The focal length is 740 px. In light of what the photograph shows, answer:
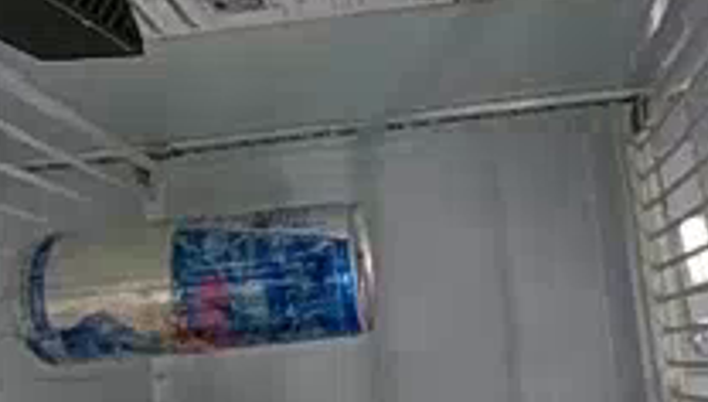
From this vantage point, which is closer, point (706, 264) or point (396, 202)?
point (706, 264)

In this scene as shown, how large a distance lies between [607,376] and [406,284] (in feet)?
0.414

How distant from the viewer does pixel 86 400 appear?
1.220 ft

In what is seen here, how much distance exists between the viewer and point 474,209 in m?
0.431

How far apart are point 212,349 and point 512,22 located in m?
0.179

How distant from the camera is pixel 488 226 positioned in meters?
0.428

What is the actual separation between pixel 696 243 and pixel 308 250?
197 millimetres

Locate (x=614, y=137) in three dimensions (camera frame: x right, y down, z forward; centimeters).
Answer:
(15.1, -3.6, 42.1)

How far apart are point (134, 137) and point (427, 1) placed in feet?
0.656

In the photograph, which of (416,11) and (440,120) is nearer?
(416,11)

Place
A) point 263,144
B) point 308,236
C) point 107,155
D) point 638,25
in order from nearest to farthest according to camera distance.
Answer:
point 308,236 < point 638,25 < point 107,155 < point 263,144

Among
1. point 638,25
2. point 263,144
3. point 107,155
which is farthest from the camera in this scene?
point 263,144

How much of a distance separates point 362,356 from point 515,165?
143mm

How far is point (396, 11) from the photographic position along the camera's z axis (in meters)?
0.294

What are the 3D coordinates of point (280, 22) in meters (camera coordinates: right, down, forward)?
(-0.028, -0.069, 0.297)

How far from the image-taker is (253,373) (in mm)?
432

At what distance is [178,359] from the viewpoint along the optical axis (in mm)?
437

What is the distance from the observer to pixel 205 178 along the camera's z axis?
0.453m

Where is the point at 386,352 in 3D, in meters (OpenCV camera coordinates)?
(0.019, 0.088, 0.424)

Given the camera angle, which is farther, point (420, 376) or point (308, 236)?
point (420, 376)

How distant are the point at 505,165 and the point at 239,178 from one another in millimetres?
158

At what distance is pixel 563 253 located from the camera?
419mm

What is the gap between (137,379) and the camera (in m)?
0.408
